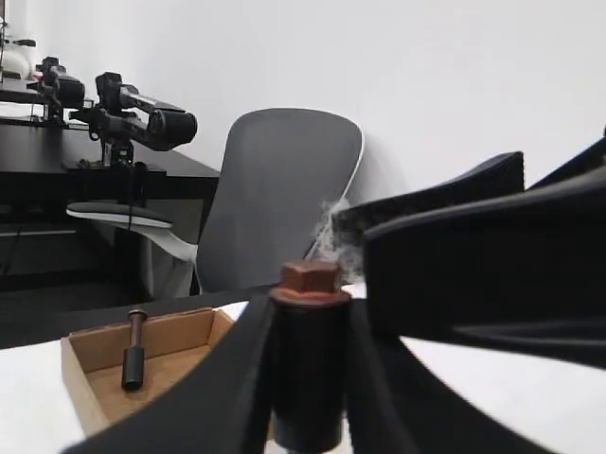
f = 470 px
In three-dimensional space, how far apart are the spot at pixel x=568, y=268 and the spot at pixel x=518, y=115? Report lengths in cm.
75.2 cm
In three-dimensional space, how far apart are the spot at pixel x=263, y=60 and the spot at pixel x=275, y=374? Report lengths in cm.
125.4 cm
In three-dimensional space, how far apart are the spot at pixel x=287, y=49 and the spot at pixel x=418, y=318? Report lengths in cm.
118.5 cm
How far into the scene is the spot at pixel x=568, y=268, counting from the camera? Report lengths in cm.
7.0 cm
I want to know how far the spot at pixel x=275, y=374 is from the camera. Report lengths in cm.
10.3 cm
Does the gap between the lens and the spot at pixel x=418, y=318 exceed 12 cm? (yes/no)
no
